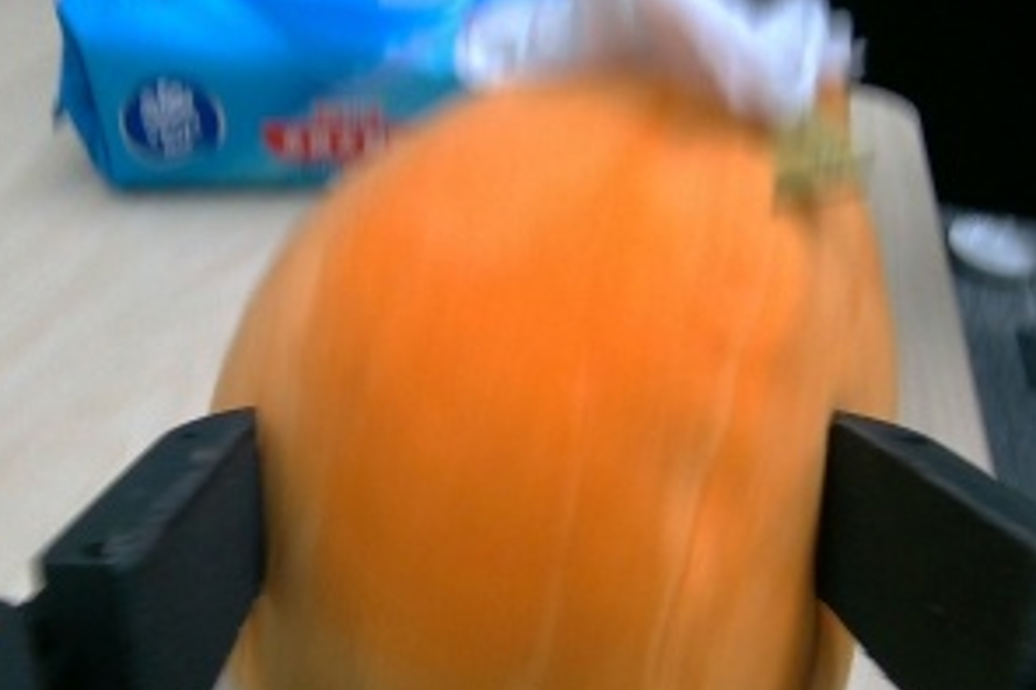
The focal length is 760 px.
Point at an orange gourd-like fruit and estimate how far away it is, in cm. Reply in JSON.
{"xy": [551, 422], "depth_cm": 7.6}
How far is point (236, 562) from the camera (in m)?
0.084
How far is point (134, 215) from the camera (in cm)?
28.2
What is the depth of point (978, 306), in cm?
134.0
